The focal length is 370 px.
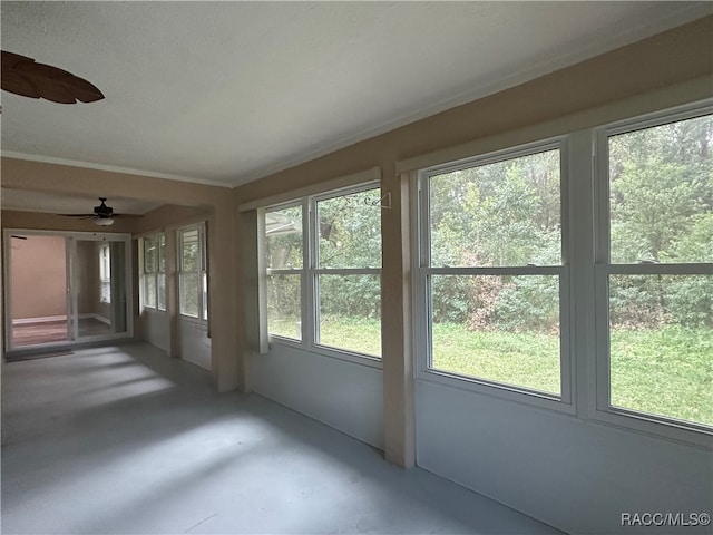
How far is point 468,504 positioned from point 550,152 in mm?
2109

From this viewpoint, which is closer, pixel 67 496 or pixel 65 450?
pixel 67 496

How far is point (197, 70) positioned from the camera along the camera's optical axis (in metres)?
1.92

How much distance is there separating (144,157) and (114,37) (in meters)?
2.08

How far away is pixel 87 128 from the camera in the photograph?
2.72 m

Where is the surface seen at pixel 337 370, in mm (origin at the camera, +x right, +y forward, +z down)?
(-175, 3309, 925)

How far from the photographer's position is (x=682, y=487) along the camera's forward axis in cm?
162

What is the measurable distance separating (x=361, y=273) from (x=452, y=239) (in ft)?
2.93

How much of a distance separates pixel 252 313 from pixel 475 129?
309 centimetres

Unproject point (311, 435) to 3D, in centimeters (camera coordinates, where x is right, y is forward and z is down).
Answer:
(-39, 318, 145)

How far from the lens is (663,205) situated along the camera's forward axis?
1.71 m

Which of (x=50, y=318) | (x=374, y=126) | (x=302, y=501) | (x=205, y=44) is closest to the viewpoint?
(x=205, y=44)

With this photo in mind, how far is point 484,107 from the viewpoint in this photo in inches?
87.5

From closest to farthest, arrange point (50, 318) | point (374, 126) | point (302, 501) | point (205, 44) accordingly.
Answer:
point (205, 44), point (302, 501), point (374, 126), point (50, 318)

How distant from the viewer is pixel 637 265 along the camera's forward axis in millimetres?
1756

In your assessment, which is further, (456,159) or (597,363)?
(456,159)

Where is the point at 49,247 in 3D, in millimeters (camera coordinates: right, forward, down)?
(-8089, 9719, -514)

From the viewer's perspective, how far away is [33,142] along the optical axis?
2990 millimetres

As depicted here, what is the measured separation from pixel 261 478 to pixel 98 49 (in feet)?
8.64

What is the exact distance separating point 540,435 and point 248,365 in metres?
3.35

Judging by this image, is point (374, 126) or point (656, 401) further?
point (374, 126)

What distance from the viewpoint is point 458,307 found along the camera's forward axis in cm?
246

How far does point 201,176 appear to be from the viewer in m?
4.23
